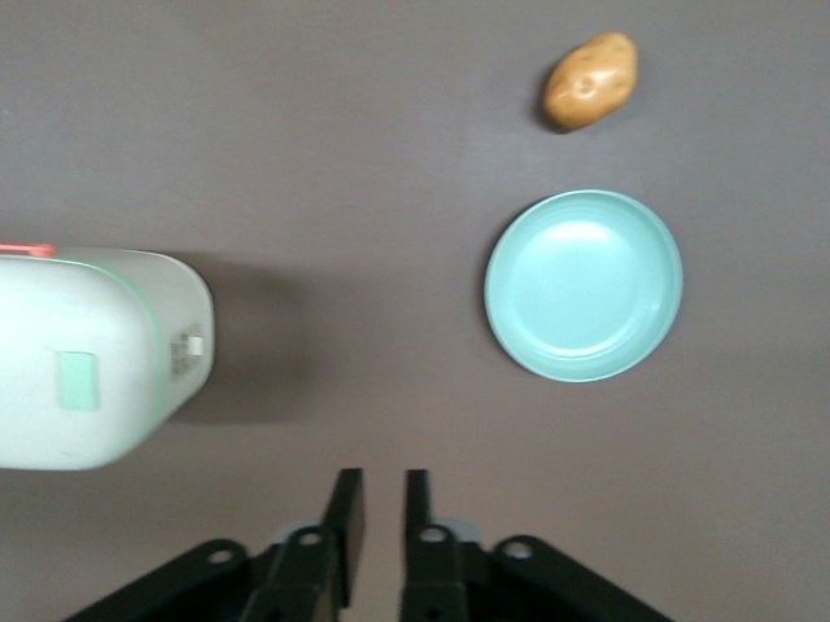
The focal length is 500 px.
Operator: width of the mint-green plate?
A: 20.3 centimetres
B: 82.7 centimetres
C: 41.0 centimetres
D: 167.0 centimetres
Robot: A: 20.3 centimetres
Operator: What's the grasp width for the potato?
A: 4.4 centimetres
B: 9.2 centimetres
Robot: B: 9.2 centimetres
Operator: Estimate the pale green button at pixel (75,366)'s real width, not how big it looks in the image.
A: 2.7 centimetres
B: 4.0 centimetres
Robot: A: 2.7 centimetres
